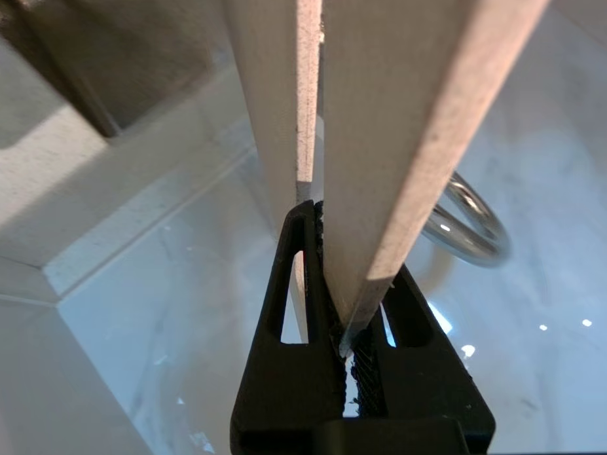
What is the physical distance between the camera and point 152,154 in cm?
46.4

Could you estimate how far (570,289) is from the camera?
477 mm

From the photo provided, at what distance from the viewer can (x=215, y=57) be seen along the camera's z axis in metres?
0.46

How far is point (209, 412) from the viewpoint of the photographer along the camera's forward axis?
0.45m

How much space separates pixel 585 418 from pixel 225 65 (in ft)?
1.74

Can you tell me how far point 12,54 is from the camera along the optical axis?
0.28 m

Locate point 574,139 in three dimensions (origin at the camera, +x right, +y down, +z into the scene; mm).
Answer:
(335, -109, 528)

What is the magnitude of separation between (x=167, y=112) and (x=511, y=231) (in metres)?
0.41

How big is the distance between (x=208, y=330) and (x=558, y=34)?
595 mm

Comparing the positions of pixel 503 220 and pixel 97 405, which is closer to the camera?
pixel 97 405

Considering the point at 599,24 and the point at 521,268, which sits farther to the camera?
the point at 599,24

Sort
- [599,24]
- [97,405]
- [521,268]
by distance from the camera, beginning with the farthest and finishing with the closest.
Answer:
[599,24]
[521,268]
[97,405]

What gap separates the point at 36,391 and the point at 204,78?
34.1 cm

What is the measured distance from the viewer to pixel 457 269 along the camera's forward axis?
0.49 m

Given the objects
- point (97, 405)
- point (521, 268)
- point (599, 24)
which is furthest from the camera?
point (599, 24)

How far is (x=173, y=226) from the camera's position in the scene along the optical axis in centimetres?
50.4

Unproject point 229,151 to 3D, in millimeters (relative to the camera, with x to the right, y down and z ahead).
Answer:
(-93, -95, 524)

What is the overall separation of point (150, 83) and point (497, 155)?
0.41 m

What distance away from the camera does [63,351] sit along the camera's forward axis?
43.4 cm

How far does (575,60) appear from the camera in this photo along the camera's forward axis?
0.56 m

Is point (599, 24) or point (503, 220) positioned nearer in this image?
point (503, 220)

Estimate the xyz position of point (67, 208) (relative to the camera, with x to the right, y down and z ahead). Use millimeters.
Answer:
(-247, -20, 432)

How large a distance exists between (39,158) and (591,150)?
1.991 ft
